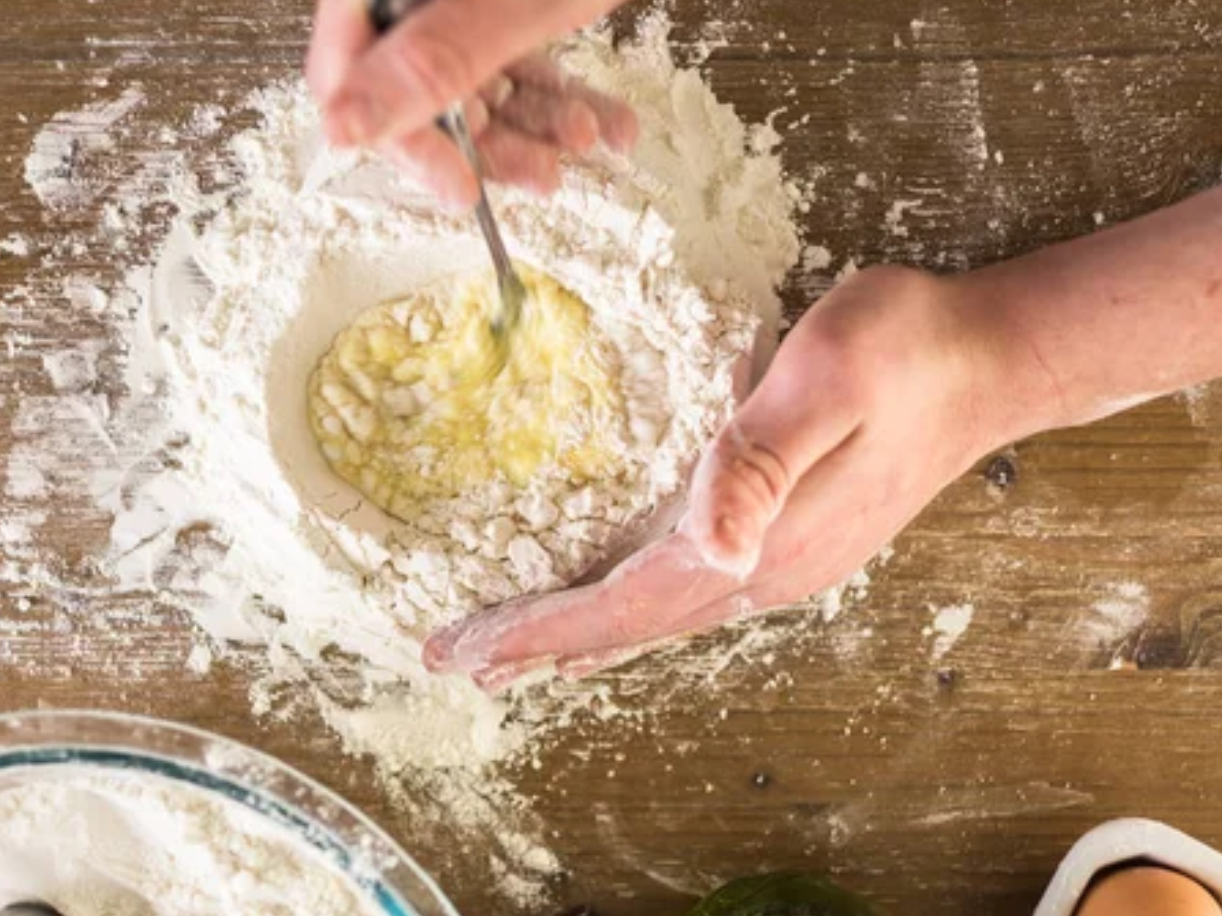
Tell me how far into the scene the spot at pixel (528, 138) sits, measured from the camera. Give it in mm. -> The camera is 601 millimetres from the spot at pixel (528, 138).
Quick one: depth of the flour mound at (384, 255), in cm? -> The flour mound at (384, 255) sits about 64.1 centimetres away.
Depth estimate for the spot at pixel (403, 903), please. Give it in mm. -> About 602 millimetres from the camera.
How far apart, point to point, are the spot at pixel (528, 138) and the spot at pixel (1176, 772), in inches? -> My estimate is 11.5 inches.
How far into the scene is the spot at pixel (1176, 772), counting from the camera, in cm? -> 66.6 centimetres, roughly.
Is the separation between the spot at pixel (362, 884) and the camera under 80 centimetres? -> Yes.
